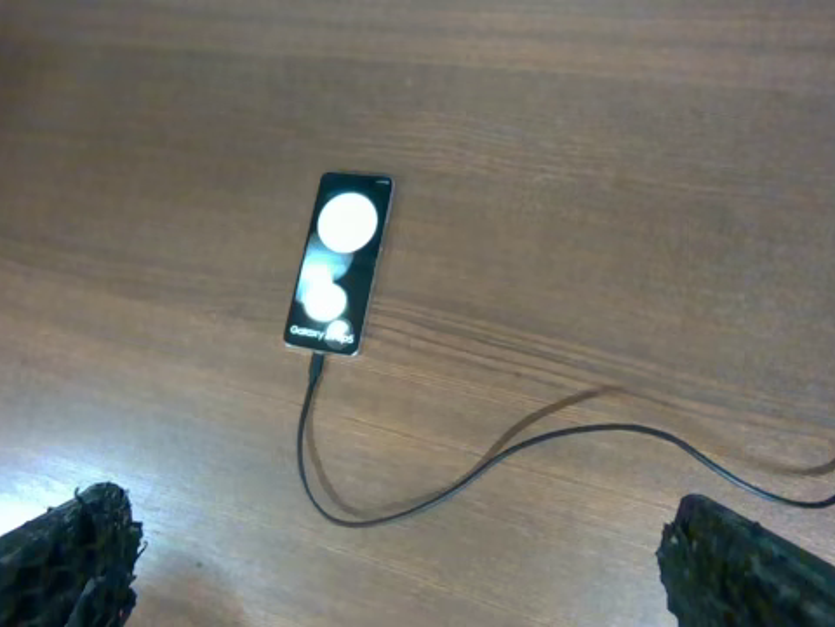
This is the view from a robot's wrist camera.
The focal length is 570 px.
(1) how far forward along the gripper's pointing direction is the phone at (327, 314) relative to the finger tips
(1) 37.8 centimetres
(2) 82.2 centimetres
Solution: 1
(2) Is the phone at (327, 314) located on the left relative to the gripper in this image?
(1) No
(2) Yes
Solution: 2
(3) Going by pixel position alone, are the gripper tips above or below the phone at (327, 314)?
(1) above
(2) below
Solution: 2
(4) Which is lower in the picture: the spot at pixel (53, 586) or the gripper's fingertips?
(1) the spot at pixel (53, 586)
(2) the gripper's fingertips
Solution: 1
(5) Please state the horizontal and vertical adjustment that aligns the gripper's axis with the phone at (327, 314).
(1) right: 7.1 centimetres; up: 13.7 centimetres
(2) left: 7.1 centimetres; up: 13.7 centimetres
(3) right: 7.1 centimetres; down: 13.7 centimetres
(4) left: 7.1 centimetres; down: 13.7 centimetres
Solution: 4
